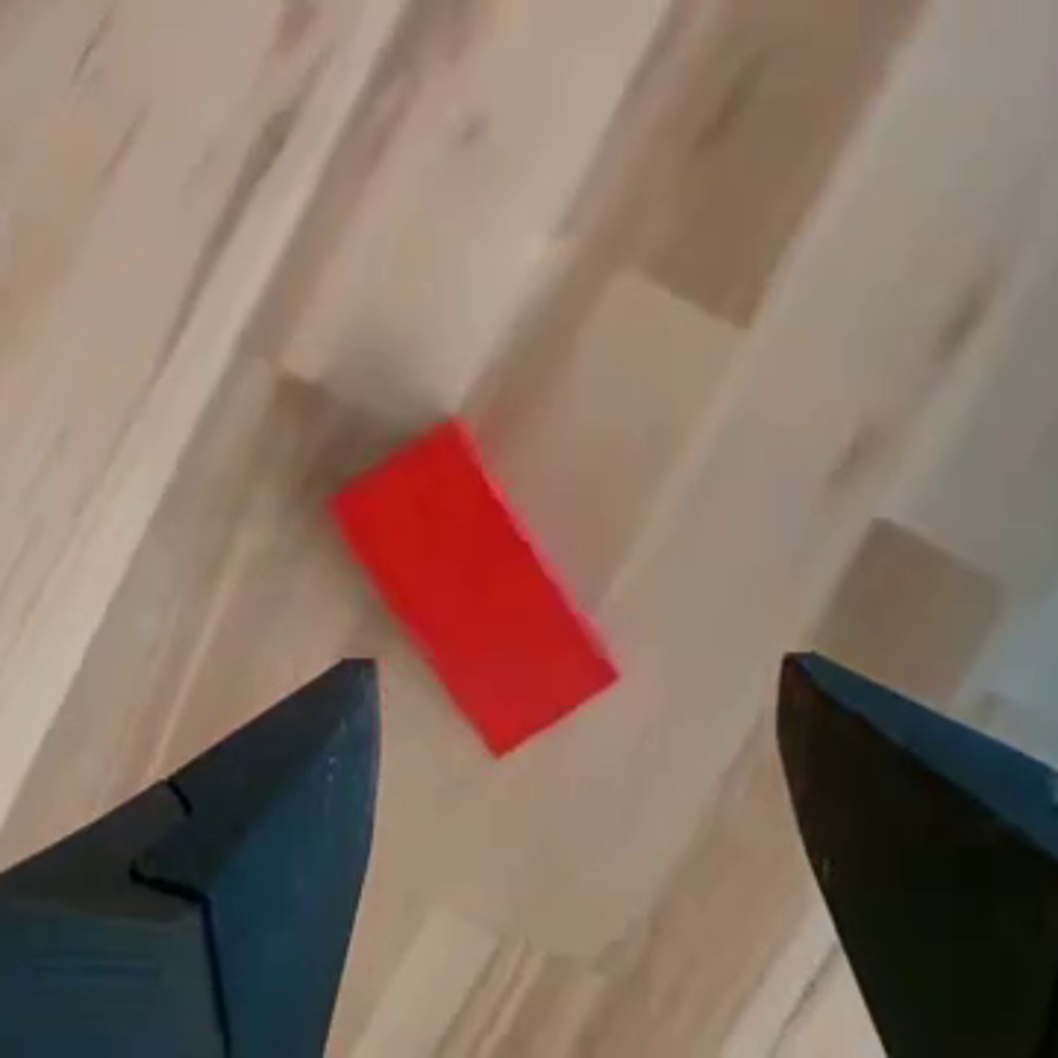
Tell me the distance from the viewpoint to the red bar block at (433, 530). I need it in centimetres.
18.4
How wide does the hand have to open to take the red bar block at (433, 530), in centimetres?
2.9
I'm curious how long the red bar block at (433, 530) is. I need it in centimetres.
6.1
